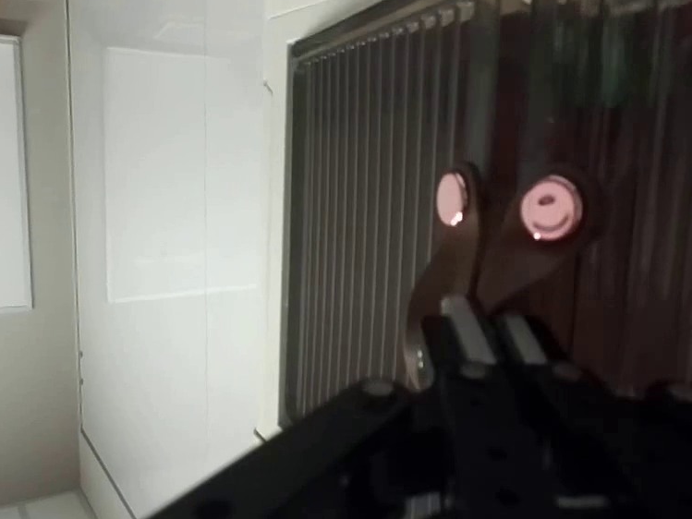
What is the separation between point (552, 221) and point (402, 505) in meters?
0.073

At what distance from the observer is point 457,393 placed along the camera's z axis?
0.121 meters

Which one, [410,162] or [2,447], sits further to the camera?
[2,447]

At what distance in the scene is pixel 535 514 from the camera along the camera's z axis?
0.280 ft

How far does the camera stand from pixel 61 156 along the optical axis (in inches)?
84.86

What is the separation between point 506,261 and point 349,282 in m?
0.151

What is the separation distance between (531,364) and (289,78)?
24.1cm

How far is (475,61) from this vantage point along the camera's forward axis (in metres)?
0.222

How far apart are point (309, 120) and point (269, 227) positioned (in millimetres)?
73

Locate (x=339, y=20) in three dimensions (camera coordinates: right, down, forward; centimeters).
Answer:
(-0.3, -10.5, 29.8)

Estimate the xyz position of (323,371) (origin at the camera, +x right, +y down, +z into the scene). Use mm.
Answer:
(-11, 55, 332)

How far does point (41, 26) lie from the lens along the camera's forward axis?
6.899 ft

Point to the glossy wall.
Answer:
(163,375)

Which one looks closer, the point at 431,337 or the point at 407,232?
the point at 431,337

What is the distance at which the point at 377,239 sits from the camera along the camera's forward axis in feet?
0.937

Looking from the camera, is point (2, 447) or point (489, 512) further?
point (2, 447)

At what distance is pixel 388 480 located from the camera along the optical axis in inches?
4.77

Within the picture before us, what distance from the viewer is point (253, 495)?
3.71 inches
